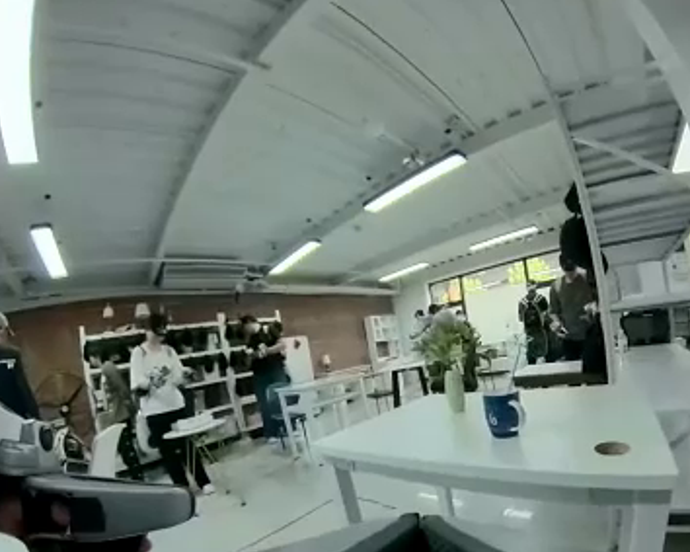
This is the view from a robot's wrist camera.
The point at (558, 422) vs the point at (408, 203): is the first one farther from the camera?
Nope.
I'd like to know which is nearer the camera: the point at (499, 270) or the point at (509, 192). Reply in plain English.
When the point at (499, 270) and the point at (509, 192) are compared by distance to the camera, the closer is the point at (509, 192).
Any idea how far the point at (227, 426) is from the point at (509, 192) (meters)? Reply in plain English.
A string stretched from the point at (227, 426) to the point at (509, 192) would measure 5.77 metres.
